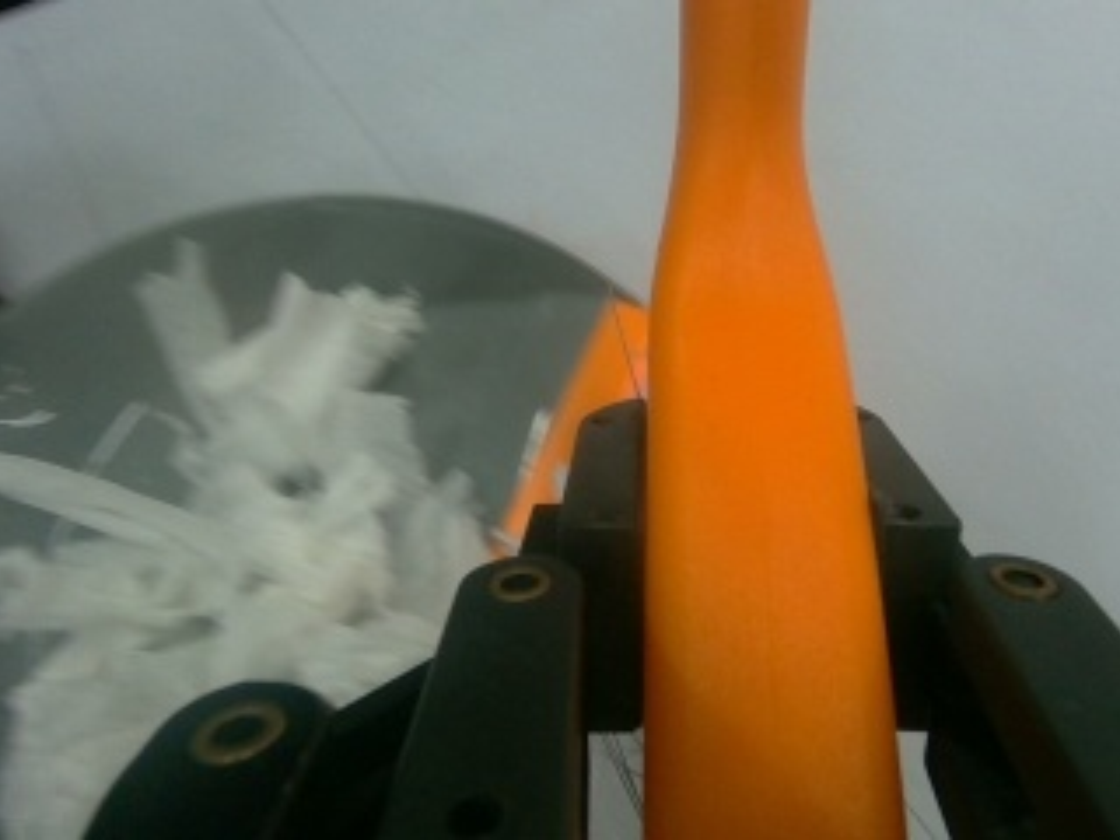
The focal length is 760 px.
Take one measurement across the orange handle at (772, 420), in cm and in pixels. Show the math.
Real size ≈ 2.2 cm
Endpoints: (652, 420), (855, 420)
Apparent size = 855 - 652 = 203 px
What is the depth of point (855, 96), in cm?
24.6
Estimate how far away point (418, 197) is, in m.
0.243
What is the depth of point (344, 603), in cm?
17.6
